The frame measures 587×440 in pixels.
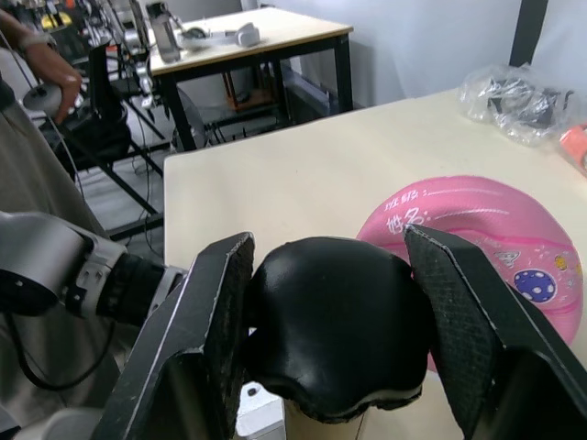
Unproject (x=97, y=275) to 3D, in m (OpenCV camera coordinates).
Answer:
(-0.163, 0.047, 0.296)

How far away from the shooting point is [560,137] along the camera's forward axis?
57.2cm

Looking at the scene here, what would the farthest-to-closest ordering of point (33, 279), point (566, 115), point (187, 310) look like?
point (566, 115) > point (33, 279) > point (187, 310)

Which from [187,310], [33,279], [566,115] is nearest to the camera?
[187,310]

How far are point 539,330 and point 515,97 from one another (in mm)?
734

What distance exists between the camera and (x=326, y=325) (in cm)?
7.3

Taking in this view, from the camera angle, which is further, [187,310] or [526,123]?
[526,123]

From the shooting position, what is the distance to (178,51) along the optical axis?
143.5 cm

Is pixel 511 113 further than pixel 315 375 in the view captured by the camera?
Yes

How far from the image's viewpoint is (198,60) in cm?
135.5

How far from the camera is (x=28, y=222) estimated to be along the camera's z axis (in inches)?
11.11

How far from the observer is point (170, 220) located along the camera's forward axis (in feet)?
1.93

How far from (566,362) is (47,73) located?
0.87m

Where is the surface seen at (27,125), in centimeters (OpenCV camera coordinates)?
(-47.7, -17.0, 63.7)

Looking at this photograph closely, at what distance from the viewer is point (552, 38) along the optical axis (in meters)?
0.80

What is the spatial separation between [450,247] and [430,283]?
0.01 meters

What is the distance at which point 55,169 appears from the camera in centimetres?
68.3

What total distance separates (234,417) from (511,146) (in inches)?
27.70

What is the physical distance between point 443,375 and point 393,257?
0.097 ft

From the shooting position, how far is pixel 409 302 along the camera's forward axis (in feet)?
0.26

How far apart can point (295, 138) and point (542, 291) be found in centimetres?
60.6

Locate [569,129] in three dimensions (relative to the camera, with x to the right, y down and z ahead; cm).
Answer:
(44.4, -14.5, 56.9)

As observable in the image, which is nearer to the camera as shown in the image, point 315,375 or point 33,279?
point 315,375
